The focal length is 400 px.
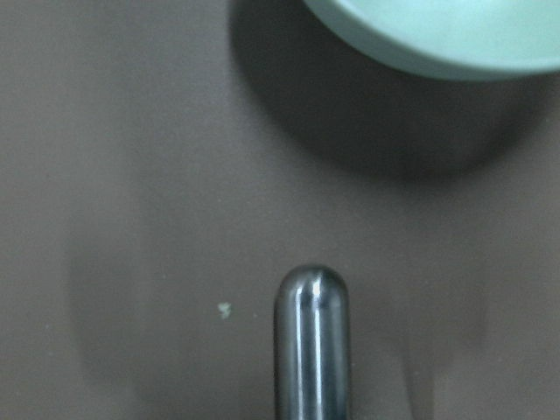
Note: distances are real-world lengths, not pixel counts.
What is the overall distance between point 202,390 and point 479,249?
0.12 m

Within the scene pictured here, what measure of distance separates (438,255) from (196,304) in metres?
0.09

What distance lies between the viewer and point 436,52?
95 mm

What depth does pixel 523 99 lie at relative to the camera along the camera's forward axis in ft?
0.50

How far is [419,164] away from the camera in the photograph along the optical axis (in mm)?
152

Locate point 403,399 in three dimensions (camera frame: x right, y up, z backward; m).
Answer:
(0.046, -0.072, -0.153)

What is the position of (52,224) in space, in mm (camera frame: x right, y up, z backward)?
(-85, -6, -150)

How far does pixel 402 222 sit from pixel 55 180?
13.0 centimetres

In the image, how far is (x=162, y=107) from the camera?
15.0 centimetres

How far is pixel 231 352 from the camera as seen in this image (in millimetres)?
151

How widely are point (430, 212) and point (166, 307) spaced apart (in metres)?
0.10

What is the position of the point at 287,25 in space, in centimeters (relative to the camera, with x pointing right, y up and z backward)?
(0.2, 6.8, -15.0)

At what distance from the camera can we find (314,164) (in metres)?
0.15

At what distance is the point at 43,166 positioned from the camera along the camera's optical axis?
0.493 ft

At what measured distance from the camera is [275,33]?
150 millimetres

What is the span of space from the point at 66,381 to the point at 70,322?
22mm

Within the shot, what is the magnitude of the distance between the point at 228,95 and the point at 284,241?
5.8 cm

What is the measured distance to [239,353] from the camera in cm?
15.1
